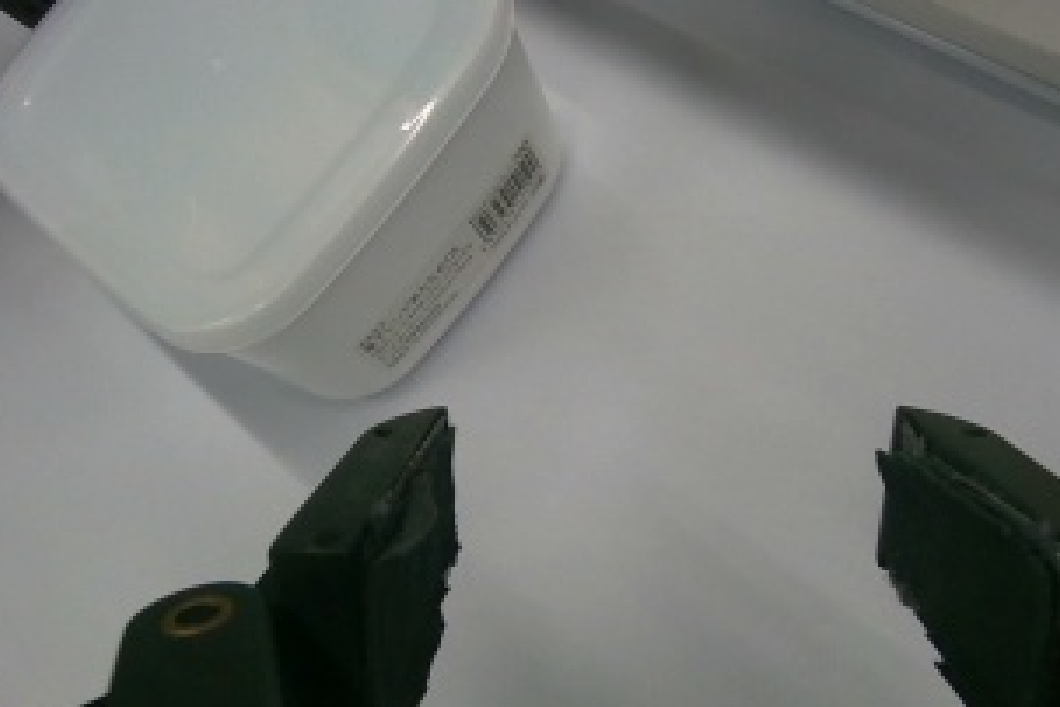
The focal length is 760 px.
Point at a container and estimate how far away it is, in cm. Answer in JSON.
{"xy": [267, 173], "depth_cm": 16.6}
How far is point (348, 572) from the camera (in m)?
0.069
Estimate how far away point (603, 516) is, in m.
0.193
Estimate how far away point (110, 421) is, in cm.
24.0
